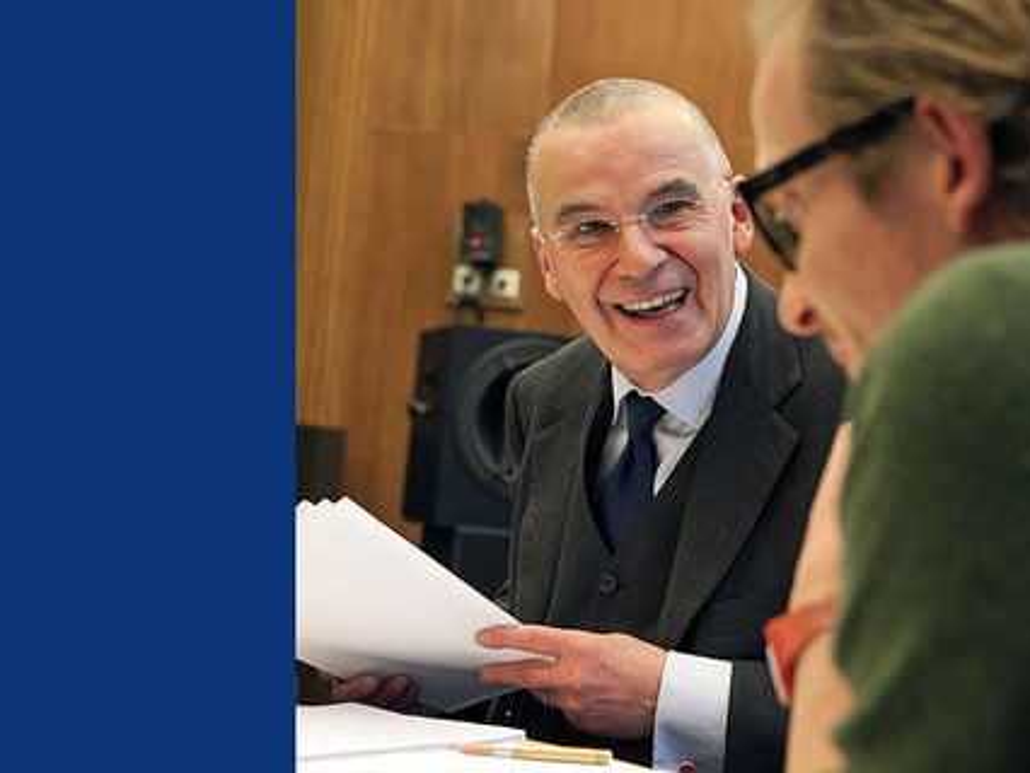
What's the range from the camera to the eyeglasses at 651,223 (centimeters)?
220.8 centimeters.

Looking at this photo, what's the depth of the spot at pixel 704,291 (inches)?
The camera is 87.4 inches from the spot at pixel 704,291.

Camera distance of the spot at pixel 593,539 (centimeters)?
It's about 224.6 centimeters away.

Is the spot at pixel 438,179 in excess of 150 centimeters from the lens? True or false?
True.

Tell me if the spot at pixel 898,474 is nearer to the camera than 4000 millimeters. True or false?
True.

